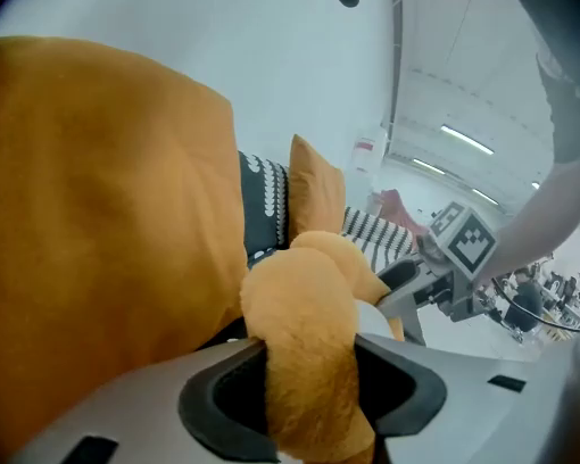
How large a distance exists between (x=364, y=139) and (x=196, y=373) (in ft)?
5.823

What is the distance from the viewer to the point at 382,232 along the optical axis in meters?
0.956

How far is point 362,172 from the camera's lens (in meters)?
1.439

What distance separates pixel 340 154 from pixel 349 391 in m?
1.389

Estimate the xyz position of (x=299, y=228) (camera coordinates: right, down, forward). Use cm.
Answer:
(3.2, -1.4, 57.5)

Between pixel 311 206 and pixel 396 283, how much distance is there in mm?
407

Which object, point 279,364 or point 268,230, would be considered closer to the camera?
point 279,364

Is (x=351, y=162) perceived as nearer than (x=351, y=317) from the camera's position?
No

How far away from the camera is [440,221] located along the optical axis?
0.565 ft

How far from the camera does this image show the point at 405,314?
0.543ft

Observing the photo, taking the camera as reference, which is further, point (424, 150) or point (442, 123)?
point (424, 150)

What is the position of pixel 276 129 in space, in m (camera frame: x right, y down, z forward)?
(-0.052, -0.362, 0.566)

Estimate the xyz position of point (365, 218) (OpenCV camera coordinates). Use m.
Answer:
(0.463, -0.088, 0.991)

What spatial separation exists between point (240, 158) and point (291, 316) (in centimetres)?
44.2

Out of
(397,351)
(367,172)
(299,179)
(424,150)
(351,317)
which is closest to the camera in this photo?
(397,351)

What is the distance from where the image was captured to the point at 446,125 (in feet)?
7.934

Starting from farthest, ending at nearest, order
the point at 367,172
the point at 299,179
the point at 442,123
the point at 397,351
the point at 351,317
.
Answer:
the point at 442,123
the point at 367,172
the point at 299,179
the point at 351,317
the point at 397,351

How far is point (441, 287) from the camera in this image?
0.484 feet

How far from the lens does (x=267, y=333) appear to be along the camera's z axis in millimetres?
87

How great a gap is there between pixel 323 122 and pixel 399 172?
4827mm

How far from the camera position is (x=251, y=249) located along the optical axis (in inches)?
19.99

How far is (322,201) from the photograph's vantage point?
662 mm

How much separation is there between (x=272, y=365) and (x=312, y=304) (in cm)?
4.3
